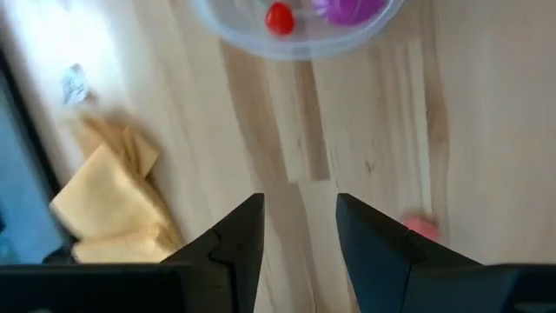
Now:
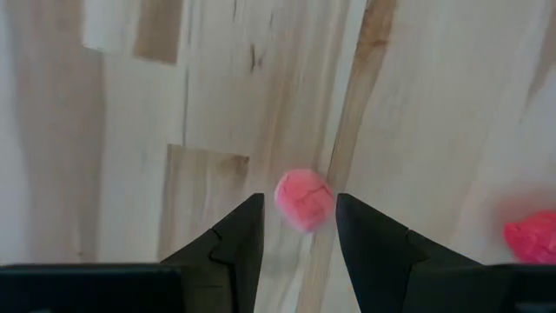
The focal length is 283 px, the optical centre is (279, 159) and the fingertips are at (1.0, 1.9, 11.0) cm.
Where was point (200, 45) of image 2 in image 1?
[339, 167]
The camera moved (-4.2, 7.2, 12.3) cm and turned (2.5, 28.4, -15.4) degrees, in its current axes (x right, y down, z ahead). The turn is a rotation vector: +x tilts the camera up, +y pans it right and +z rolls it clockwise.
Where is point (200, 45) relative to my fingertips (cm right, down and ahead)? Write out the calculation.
Match in image 1: (339, 167)
Lens distortion: small
Corrected for the turn = (339, 167) rotated by (-2.5, -28.4, 15.4) degrees = (191, 176)
Disparity in y = 176 - 45 = 131 px
Pixels from centre = 176 - 159 = 17 px
Depth = (focal length × move down - pixels from centre × move ahead) / disparity = (283 × 7.2 - 17 × 12.3) / 131 = (2037.6 - 209.1) / 131 = 1828.5 / 131 = 14.0 cm
Right of the camera = (x - centre x) × depth / focal length = (200 - 279) × 14.0 / 283 = -3.9 cm
Down from the camera = (y - centre y) × depth / focal length = (45 - 159) × 14.0 / 283 = -5.6 cm
From the fingertips = (right, down, depth) - fingertips = (-3.9, -5.6, 14.0) - (1.0, 1.9, 11.0) = (-4.9, -7.5, 3.0) cm
Between the fingers? no
